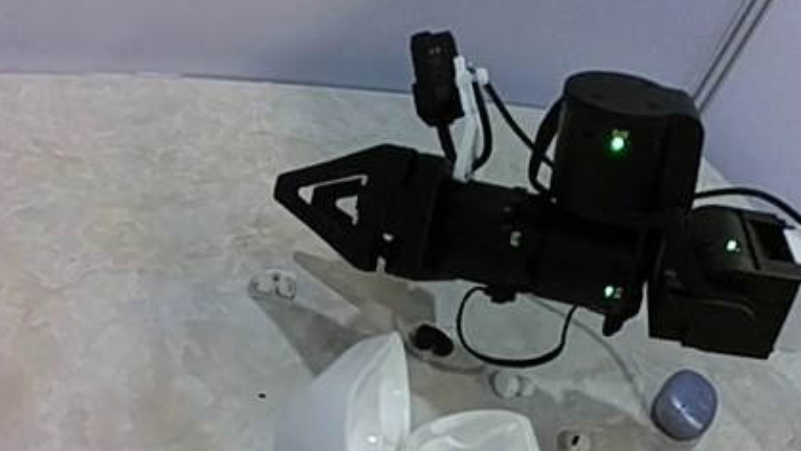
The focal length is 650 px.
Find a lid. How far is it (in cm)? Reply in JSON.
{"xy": [341, 432], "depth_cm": 8.0}
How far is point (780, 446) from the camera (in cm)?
49.6
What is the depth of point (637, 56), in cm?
88.5
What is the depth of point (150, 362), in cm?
32.8
